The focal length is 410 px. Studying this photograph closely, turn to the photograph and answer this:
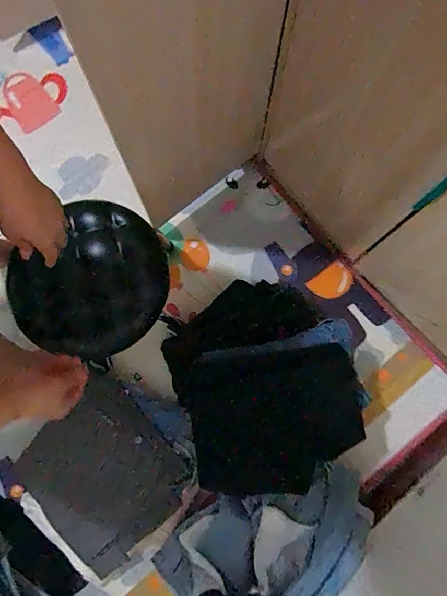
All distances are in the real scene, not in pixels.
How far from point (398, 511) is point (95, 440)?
27.30 inches

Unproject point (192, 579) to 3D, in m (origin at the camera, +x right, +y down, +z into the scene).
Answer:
(-0.065, 0.581, 0.878)

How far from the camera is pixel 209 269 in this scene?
1115 millimetres

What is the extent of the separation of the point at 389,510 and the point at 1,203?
94.1 centimetres

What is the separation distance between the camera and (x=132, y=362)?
106.9 cm

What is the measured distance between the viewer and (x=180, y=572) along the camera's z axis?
887 mm

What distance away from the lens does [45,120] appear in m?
1.257

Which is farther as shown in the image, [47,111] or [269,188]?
[47,111]

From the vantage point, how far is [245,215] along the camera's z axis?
46.96 inches

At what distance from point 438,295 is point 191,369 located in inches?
23.28

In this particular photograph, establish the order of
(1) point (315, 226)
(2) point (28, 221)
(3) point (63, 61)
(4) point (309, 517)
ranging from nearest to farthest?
1. (2) point (28, 221)
2. (4) point (309, 517)
3. (1) point (315, 226)
4. (3) point (63, 61)

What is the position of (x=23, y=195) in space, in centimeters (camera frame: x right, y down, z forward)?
(-22.8, -11.7, 45.9)

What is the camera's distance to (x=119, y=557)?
3.038 feet

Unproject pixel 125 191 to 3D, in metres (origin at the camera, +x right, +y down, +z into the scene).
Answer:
(-0.338, -0.369, 1.407)

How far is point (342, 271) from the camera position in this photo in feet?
3.690

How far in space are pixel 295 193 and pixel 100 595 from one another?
3.525 feet

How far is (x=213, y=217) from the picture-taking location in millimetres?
1233

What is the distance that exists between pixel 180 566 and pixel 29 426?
0.473 meters

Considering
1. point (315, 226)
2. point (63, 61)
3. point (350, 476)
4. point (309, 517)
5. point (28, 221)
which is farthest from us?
point (63, 61)

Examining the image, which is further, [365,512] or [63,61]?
[63,61]

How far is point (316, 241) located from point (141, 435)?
2.204ft

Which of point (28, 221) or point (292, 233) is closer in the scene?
point (28, 221)

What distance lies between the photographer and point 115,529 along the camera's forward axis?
949mm
